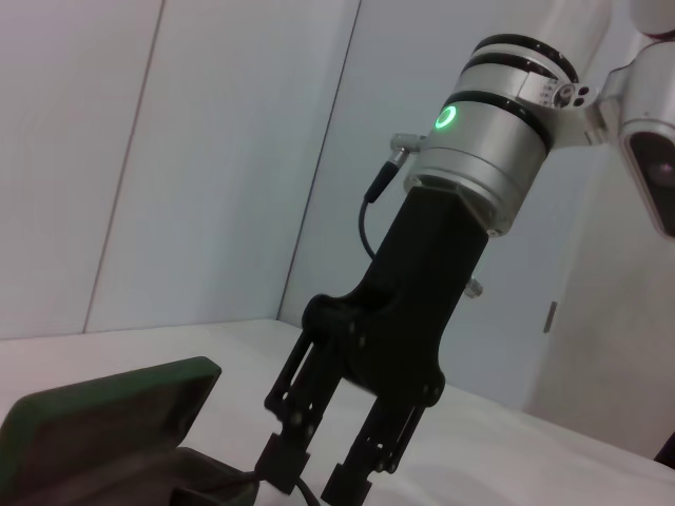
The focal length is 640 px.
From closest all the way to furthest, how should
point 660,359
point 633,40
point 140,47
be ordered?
point 140,47
point 633,40
point 660,359

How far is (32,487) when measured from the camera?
29.9cm

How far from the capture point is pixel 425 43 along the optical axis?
925 mm

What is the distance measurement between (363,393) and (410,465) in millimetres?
181

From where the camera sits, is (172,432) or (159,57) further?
(159,57)

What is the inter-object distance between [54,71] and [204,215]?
0.265 metres

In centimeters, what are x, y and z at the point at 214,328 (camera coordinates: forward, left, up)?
(83.8, 15.1, -9.5)

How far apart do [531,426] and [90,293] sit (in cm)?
53.7

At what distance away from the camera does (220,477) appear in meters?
0.404

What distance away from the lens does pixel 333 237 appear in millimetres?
978

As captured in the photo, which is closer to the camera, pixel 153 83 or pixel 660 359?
pixel 153 83

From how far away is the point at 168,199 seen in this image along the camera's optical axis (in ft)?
2.356

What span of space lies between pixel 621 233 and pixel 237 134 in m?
1.244

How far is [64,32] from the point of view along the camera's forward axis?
553 millimetres

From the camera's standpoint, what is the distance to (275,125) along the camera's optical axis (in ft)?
2.831

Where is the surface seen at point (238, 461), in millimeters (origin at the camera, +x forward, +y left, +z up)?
(472, 67, -150)

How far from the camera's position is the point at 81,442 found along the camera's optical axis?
315 millimetres

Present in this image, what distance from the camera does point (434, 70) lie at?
3.015 ft

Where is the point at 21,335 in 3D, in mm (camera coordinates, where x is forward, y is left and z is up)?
(602, 287, -74)

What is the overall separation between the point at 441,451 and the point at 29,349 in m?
0.390

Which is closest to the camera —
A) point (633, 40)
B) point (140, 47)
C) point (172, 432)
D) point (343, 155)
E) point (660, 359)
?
point (172, 432)

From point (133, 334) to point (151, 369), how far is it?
0.370 metres

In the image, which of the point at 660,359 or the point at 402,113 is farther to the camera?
the point at 660,359
